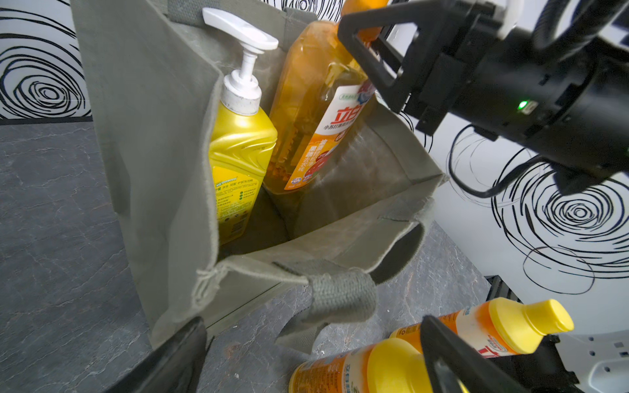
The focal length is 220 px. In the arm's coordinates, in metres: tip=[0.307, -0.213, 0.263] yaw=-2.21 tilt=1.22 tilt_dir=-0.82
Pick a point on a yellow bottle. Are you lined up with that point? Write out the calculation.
Yellow bottle: pixel (241, 147)
Going straight down, the gripper lands at: (223, 372)
Offset right in the image ≈ -0.050 m (as if seen from straight overhead; perspective puts the point's pixel right of the landing spot)
Offset up in the image ≈ 0.152 m
Image right, in the arm's axes = (cos(yaw), sin(yaw)) = (cos(-2.21), sin(-2.21)) = (-0.597, -0.803)
Image up, in the arm's axes = (-sin(yaw), cos(yaw)) = (0.803, -0.597)
Move = offset right × image right + offset up × image up = -0.050 × (-0.597, -0.803) + 0.152 × (0.803, -0.597) = (0.152, -0.051) m
Target = tip + move = (0.307, -0.213) + (0.152, -0.051) = (0.459, -0.264) m
Length of the move = √(0.152² + (-0.051)²) = 0.160 m
Lined up (within 0.02 m)? 0.160 ≥ 0.02, so no
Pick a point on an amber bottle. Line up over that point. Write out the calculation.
Amber bottle: pixel (306, 102)
Going straight down, the gripper lands at: (223, 372)
Offset right in the image ≈ -0.003 m
Offset up in the image ≈ 0.186 m
Image right, in the arm's axes = (cos(yaw), sin(yaw)) = (cos(-2.21), sin(-2.21)) = (-0.597, -0.803)
Image up, in the arm's axes = (-sin(yaw), cos(yaw)) = (0.803, -0.597)
Move = offset right × image right + offset up × image up = -0.003 × (-0.597, -0.803) + 0.186 × (0.803, -0.597) = (0.151, -0.109) m
Target = tip + move = (0.307, -0.213) + (0.151, -0.109) = (0.458, -0.322) m
Length of the move = √(0.151² + (-0.109)²) = 0.186 m
Already lined up (within 0.02 m)? 0.186 ≥ 0.02, so no
